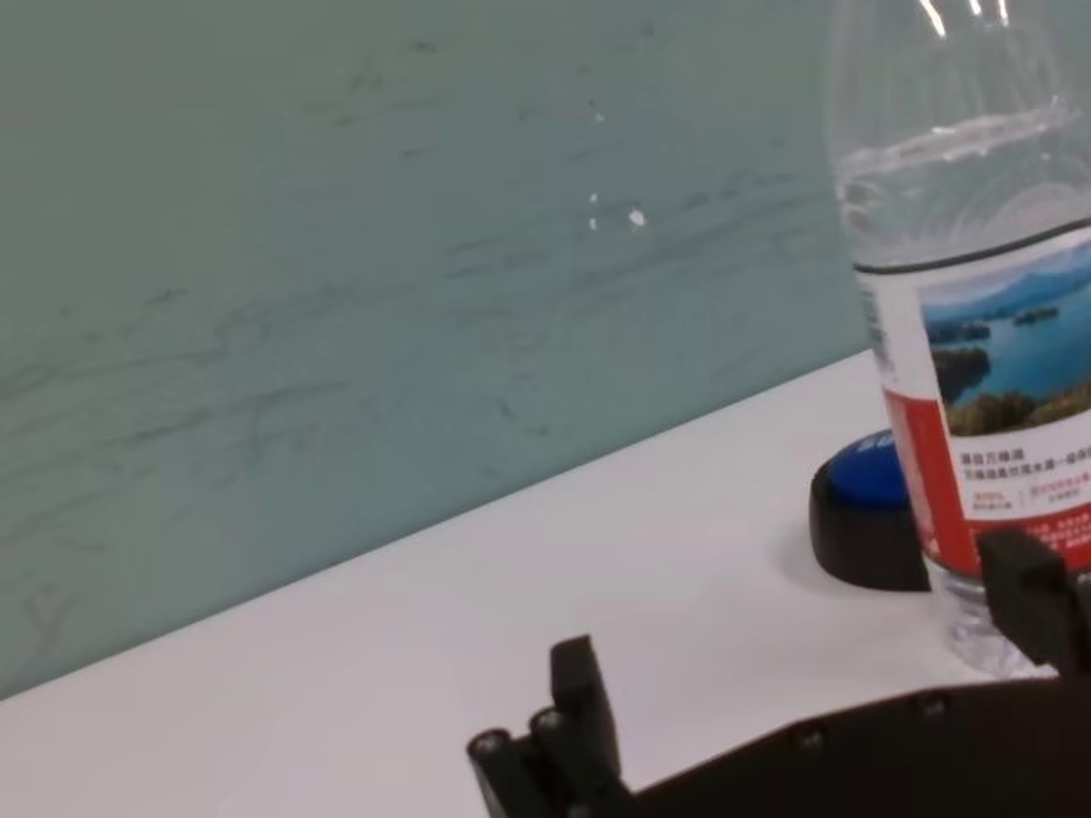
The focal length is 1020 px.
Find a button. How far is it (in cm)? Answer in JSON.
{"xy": [868, 513], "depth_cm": 35.6}
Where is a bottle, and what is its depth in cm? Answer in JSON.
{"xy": [972, 339], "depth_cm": 26.0}
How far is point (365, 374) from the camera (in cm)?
54.4
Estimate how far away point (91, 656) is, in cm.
52.7
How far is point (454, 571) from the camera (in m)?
0.496
